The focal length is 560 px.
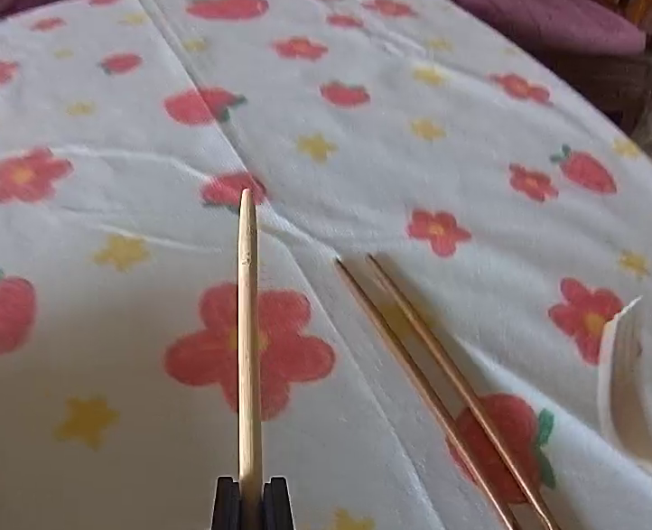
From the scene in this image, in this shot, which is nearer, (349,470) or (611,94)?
(349,470)

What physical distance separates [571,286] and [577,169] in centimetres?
12.4

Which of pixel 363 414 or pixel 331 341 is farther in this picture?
pixel 331 341

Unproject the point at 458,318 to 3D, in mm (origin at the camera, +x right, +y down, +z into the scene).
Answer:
(63, 24, 258)

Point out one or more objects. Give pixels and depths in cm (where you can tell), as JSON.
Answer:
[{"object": "flowered tablecloth", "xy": [73, 177], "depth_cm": 29.8}, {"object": "pale wooden chopstick", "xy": [249, 339]}]

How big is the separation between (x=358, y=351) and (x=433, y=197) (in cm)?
12.0

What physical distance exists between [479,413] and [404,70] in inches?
11.64

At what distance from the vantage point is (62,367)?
0.705 ft

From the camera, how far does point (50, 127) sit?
0.333 m

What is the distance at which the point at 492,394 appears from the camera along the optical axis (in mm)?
232

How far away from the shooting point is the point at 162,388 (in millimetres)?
214

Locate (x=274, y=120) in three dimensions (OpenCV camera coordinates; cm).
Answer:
(-3.2, -9.4, 35.2)

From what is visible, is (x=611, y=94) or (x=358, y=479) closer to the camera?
(x=358, y=479)

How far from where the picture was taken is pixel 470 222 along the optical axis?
30.6 cm

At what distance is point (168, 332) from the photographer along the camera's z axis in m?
0.233

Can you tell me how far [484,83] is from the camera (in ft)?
1.416

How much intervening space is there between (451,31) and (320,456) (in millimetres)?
445

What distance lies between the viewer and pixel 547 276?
0.941 feet
